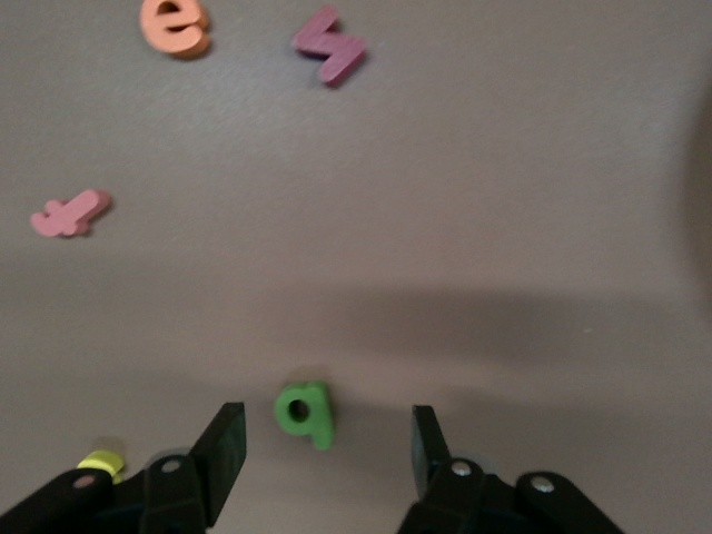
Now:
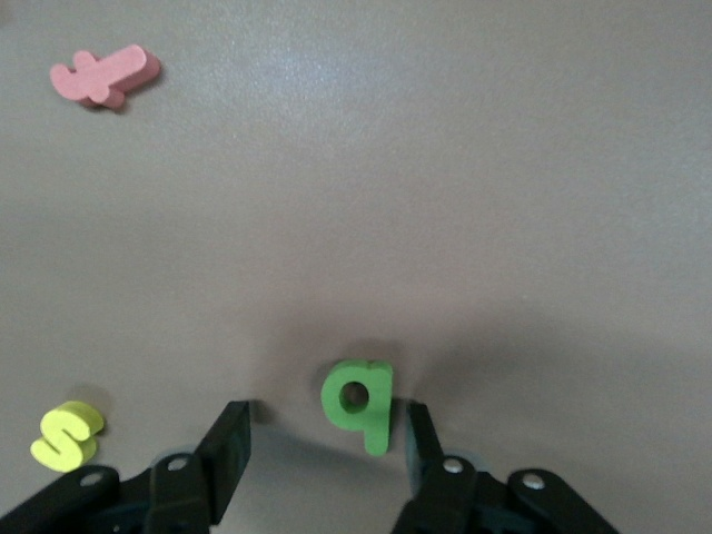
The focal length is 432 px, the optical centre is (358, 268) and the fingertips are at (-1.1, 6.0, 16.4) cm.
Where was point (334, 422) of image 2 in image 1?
[288, 431]
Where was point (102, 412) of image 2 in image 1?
[120, 454]
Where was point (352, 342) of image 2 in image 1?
[291, 370]
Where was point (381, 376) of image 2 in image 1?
[314, 392]
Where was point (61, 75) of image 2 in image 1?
[39, 220]
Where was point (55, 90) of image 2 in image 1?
[36, 231]
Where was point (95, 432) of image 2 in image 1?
[118, 470]
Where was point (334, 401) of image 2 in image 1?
[285, 416]
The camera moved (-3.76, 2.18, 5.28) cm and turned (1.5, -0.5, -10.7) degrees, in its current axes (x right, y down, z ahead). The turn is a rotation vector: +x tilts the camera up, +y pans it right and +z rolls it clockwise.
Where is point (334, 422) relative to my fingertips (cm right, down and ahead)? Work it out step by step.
In image 1: (288, 431)
Lens distortion: small
Corrected for the turn = (288, 431) rotated by (-1.5, 0.5, 10.7) degrees = (261, 428)
Parallax in x = 261 - 334 = -73 px
Pixels from centre = 261 - 358 = -97 px
Depth = (focal length * move right - pixels from centre * move ahead) / parallax = (432 * (-3.76) - (-97) * 5.28) / (-73) = (-1624.32 - (-512.16)) / (-73) = -1112.16 / (-73) = 15.2 cm
Right of the camera = (x - centre x) * depth / focal length = (334 - 358) * 15.2 / 432 = -0.8 cm
Down from the camera = (y - centre y) * depth / focal length = (422 - 268) * 15.2 / 432 = 5.4 cm
Offset = (right, down, depth) - fingertips = (-0.8, 5.4, 15.2) - (-1.1, 6.0, 16.4) = (0.3, -0.6, -1.2) cm
Between the fingers? yes
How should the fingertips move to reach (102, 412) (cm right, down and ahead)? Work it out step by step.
In image 1: (120, 454)
Lens distortion: small, but there's too little parallax to triangulate reliably
Depth ~ 16.5 cm
Right of the camera = (x - centre x) * depth / focal length = (102 - 358) * 16.5 / 432 = -9.8 cm
Down from the camera = (y - centre y) * depth / focal length = (412 - 268) * 16.5 / 432 = 5.5 cm
Offset = (right, down, depth) - fingertips = (-9.8, 5.5, 16.5) - (-1.1, 6.0, 16.4) = (-8.7, -0.5, 0.1) cm
Between the fingers? no
